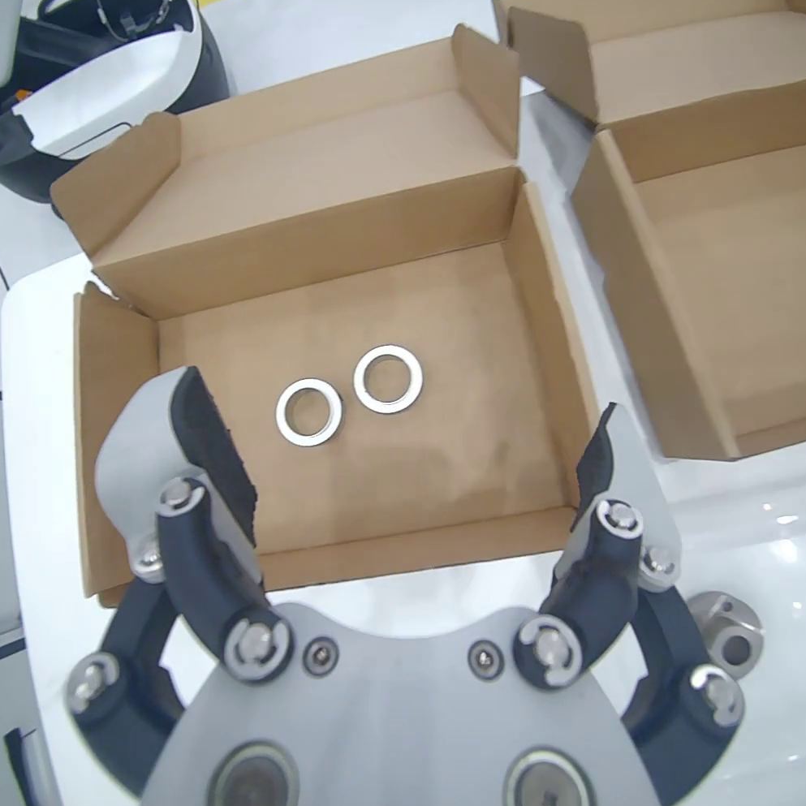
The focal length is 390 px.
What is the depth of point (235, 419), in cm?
30.2
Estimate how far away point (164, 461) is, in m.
0.082
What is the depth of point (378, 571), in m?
0.221
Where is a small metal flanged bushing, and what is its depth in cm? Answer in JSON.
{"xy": [377, 353], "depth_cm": 28.2}
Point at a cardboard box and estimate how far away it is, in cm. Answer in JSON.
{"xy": [265, 237], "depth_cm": 27.0}
